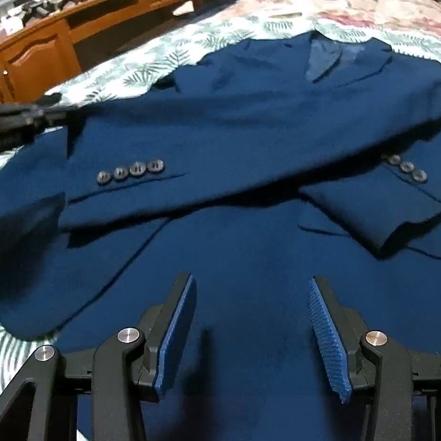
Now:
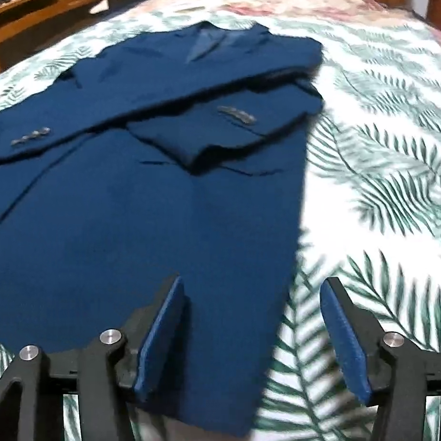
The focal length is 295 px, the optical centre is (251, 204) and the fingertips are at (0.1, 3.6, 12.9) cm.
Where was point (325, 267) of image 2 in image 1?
out of view
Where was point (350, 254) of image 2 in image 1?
out of view
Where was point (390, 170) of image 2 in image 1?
out of view
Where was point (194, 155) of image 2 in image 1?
[386, 234]
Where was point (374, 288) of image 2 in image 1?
out of view
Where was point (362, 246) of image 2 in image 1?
out of view
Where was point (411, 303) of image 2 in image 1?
out of view
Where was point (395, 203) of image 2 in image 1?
out of view
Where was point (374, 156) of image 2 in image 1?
out of view
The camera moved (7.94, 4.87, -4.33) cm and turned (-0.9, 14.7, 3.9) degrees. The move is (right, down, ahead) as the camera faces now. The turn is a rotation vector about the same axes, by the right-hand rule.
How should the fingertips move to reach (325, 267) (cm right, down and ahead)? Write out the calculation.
Match in image 1: out of view, so can't triangulate
Depth by eye ≈ 16.9 cm
Right of the camera ≈ 4.4 cm
Down from the camera ≈ 3.8 cm
Offset = (right, down, depth) - fingertips = (4.4, 3.8, 16.9) - (0.1, 3.6, 12.9) = (4.3, 0.2, 4.0) cm
Between the fingers? no
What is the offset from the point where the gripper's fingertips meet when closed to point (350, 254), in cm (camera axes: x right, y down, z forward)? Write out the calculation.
Match in image 1: out of view, so can't triangulate
Depth by eye ≈ 17.6 cm
Right of the camera ≈ 6.2 cm
Down from the camera ≈ 3.2 cm
Offset = (right, down, depth) - fingertips = (6.2, 3.2, 17.6) - (0.1, 3.6, 12.9) = (6.1, -0.4, 4.7) cm
Between the fingers? no
